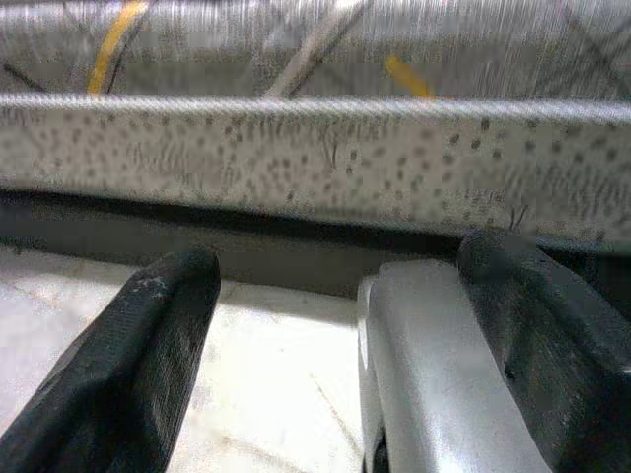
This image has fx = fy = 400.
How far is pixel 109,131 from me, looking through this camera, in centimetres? Roughly 34.8 cm.
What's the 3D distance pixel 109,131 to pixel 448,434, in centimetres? Roughly 34.9 cm.
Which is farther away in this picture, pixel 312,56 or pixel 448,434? Pixel 312,56.
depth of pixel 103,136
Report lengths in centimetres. Roughly 35.7 cm.
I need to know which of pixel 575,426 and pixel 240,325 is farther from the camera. Pixel 240,325.
